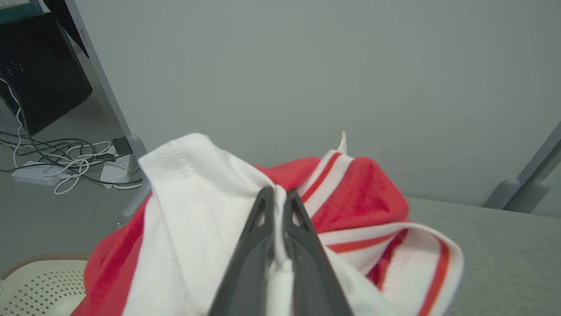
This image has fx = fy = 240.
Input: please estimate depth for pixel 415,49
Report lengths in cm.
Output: 41.1
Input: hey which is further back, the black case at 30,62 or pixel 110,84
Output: black case at 30,62
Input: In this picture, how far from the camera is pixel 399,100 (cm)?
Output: 46.7
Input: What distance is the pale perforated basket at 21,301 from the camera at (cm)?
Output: 47.2
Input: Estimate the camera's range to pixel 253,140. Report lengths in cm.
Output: 59.5
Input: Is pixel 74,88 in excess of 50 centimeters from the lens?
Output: yes
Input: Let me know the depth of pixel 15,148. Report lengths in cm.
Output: 105.8
